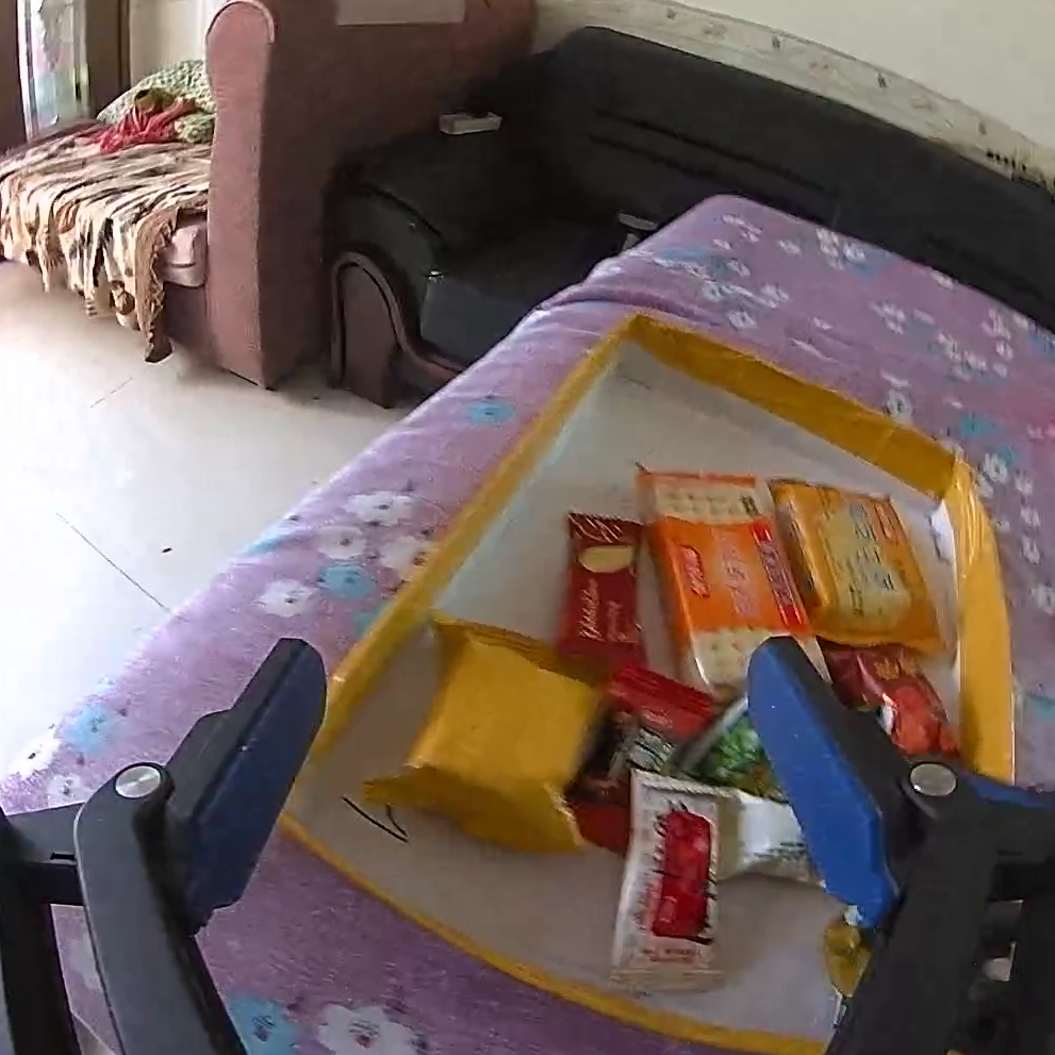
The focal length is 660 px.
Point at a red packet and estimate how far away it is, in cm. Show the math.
Position in the image: (599, 615)
Endpoints: (568, 587), (637, 593)
Size in pixels = sqrt((637 - 568)^2 + (593 - 587)^2) = 69 px
True size ≈ 2.7 cm
Depth = focal length * true size / size in pixels = 660 * 2.7 / 69 = 25.8 cm
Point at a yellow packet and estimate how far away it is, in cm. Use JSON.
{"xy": [499, 749], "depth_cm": 17.7}
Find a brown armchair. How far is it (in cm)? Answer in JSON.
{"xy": [315, 77], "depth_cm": 104.8}
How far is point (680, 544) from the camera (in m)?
0.268
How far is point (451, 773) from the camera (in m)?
0.169
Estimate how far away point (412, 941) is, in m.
0.153
